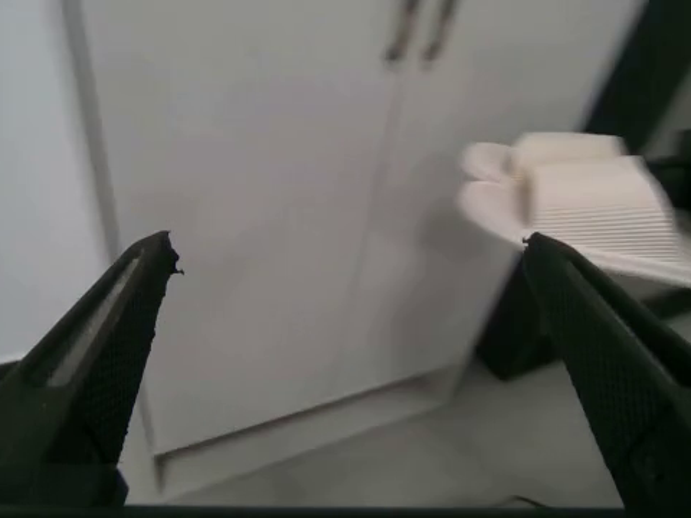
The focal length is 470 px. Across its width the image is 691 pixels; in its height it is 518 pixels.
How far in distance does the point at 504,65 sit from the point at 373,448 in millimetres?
589

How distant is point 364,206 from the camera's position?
0.471 m

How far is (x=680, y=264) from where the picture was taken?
0.908 feet

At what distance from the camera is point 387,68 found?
0.393m

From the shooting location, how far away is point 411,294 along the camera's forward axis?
60.6 centimetres

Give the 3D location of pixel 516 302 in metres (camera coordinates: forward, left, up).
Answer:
(0.865, -0.301, -0.079)

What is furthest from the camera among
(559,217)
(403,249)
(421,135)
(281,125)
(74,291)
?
(74,291)

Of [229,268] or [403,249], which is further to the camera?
[403,249]

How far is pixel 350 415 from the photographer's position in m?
0.794

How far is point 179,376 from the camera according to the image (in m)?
0.488

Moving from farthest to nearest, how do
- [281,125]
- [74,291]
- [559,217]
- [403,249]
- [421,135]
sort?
[74,291]
[403,249]
[421,135]
[281,125]
[559,217]

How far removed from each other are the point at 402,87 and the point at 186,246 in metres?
0.231

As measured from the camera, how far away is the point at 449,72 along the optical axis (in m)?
0.429

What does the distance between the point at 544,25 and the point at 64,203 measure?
0.582 meters

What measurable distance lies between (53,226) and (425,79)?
0.493 m

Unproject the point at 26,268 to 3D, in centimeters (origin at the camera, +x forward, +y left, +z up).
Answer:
(59.6, 43.1, -1.3)

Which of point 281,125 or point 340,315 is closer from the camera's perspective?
point 281,125

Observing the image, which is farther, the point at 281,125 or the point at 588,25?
the point at 588,25

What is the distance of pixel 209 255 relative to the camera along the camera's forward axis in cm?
41.2

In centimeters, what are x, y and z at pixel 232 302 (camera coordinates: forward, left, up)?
(46.2, 11.5, -4.4)

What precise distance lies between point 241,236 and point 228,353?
0.513 feet

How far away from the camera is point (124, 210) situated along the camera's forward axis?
34.4 cm

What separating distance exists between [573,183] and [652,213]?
1.73 inches
